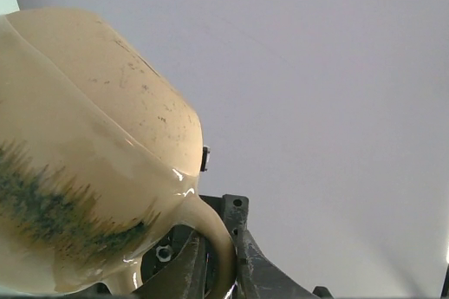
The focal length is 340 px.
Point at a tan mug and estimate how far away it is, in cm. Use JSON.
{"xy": [74, 146], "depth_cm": 9.6}
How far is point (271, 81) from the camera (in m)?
0.646
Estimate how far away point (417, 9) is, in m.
0.649
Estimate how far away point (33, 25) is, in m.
0.097
